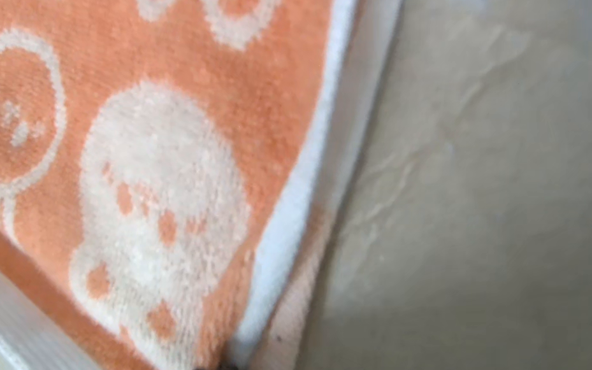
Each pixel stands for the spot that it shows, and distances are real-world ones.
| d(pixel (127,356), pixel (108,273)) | 2 centimetres. |
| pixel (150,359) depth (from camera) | 10 centimetres. |
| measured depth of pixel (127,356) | 11 centimetres. |
